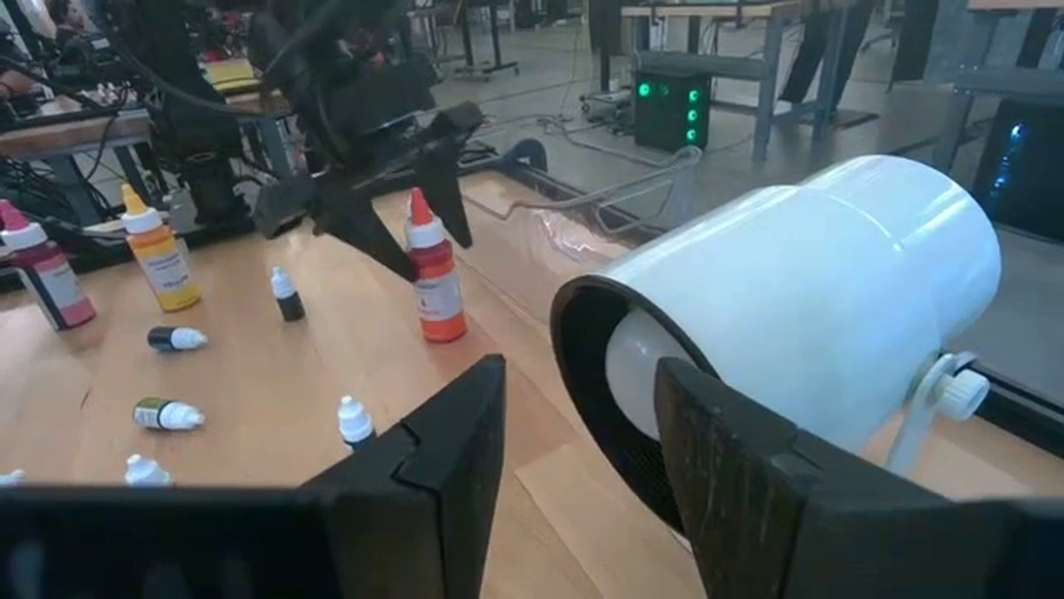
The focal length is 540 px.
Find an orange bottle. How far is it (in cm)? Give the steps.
Pixel: (438, 290)
Edge pixels: (418, 188), (446, 342)
Apparent span = √((446 - 418)² + (342 - 188)²) = 157 px
Actual span ≈ 11.7 cm
Distance = focal length · actual span / apparent span = 540 · 11.7 / 157 = 40.2 cm
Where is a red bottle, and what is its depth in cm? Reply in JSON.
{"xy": [45, 273], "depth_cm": 47.0}
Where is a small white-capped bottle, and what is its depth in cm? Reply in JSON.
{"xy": [142, 468], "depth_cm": 26.7}
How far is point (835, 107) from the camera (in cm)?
339.4
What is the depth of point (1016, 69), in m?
2.376
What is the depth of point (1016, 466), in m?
0.272
